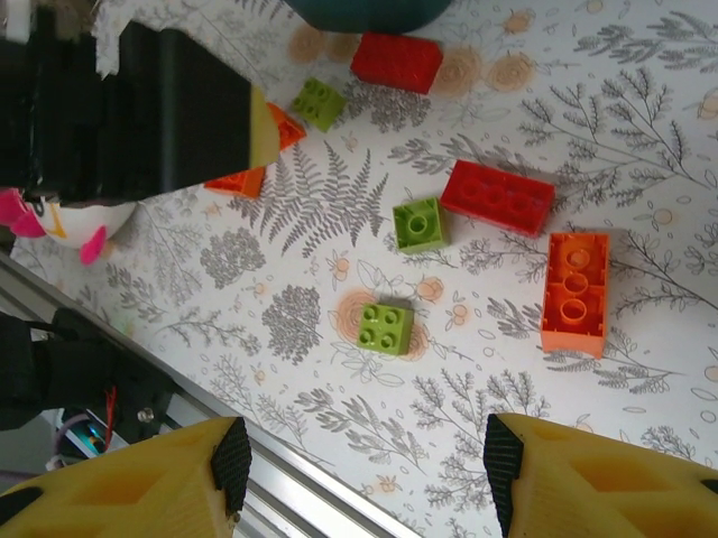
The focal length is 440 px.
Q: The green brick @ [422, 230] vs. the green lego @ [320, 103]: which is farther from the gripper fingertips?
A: green lego
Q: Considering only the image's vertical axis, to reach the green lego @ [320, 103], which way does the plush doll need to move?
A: up
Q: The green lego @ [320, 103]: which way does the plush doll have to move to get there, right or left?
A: right
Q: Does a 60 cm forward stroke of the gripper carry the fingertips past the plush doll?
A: Yep.
